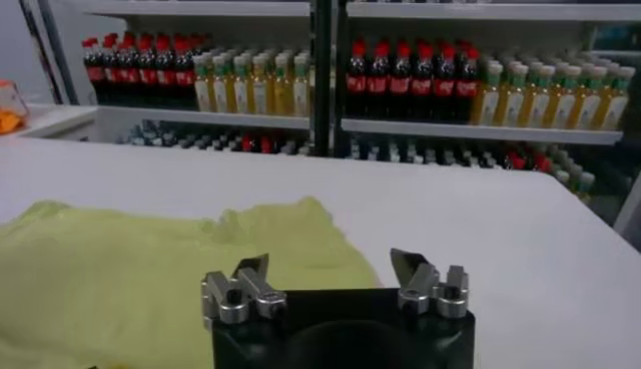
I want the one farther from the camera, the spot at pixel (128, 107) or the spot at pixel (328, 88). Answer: The spot at pixel (128, 107)
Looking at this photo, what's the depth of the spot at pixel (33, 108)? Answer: 981 mm
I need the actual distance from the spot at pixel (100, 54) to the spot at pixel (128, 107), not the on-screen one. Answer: 201 mm
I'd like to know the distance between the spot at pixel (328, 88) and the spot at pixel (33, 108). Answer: 892 mm
